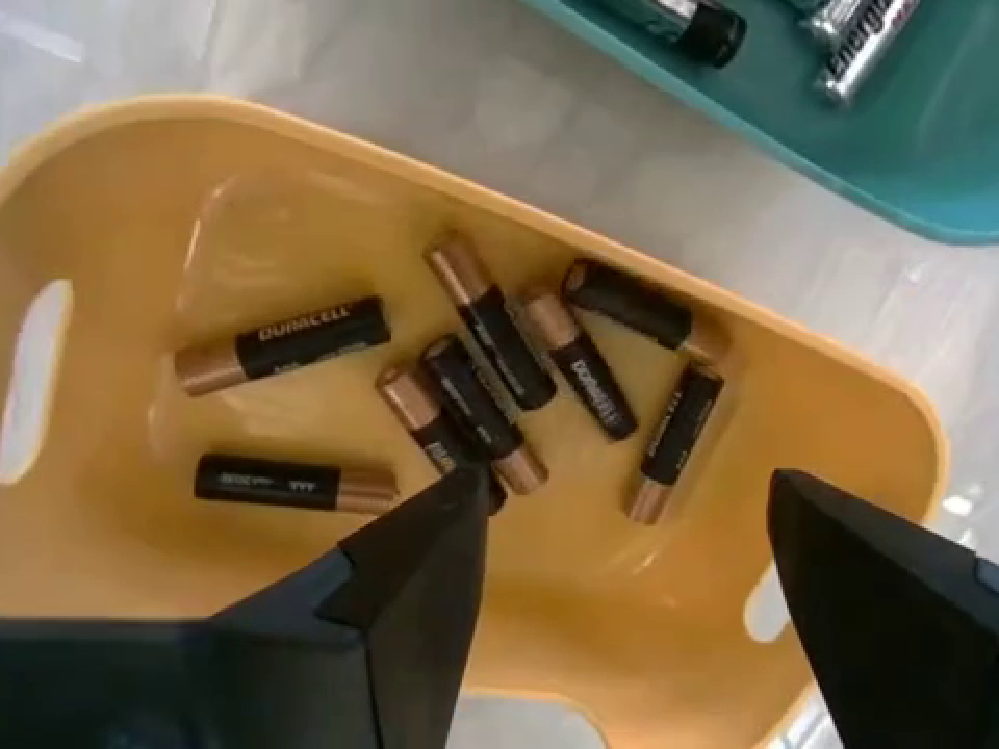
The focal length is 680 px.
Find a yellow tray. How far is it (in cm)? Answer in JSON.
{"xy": [306, 211], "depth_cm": 13.8}
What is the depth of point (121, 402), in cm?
14.1
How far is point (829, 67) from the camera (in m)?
0.134
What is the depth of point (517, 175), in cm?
14.4
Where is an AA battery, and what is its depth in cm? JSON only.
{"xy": [344, 329], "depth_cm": 14.3}
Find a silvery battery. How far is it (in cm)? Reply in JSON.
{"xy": [854, 71], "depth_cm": 13.2}
